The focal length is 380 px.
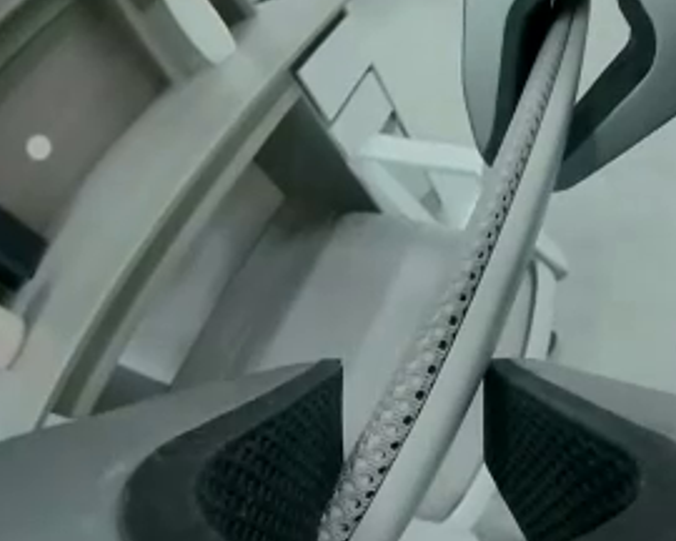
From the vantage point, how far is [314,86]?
632 millimetres

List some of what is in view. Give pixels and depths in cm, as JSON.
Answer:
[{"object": "perforated backrest", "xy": [469, 266], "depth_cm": 9.9}]

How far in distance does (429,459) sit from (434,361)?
0.076 feet

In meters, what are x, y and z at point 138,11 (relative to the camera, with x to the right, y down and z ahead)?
(-0.423, -0.488, 0.615)

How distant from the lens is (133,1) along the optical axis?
597 millimetres

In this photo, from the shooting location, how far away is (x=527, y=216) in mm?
98

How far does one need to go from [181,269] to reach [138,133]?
341 mm

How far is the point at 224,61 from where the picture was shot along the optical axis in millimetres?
689

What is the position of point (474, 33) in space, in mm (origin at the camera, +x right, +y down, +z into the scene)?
(50, -88, 117)

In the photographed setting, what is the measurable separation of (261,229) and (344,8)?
2.035 feet

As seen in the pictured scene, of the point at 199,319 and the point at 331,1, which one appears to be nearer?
the point at 331,1

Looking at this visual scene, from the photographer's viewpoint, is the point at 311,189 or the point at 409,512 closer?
the point at 409,512

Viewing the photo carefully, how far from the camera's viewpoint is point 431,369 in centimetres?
9.4

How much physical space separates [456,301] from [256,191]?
3.230 feet

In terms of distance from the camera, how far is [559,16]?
0.349 feet

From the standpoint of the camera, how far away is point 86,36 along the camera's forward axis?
64.1 centimetres

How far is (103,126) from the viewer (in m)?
0.742

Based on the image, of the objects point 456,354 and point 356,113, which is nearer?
point 456,354
